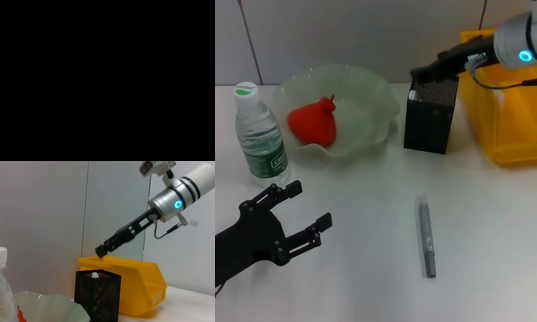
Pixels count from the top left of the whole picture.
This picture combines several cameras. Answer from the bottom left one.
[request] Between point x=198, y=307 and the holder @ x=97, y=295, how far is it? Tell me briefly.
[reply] 36.7 cm or so.
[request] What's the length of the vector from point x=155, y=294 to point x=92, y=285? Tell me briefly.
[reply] Roughly 18.5 cm in a straight line.
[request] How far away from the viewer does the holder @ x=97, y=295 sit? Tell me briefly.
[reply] It's roughly 40.1 cm from the lens.
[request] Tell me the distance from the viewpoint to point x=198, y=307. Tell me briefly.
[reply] Close to 60.8 cm.
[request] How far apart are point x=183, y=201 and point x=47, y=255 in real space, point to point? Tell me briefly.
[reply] That's roughly 33.2 cm.
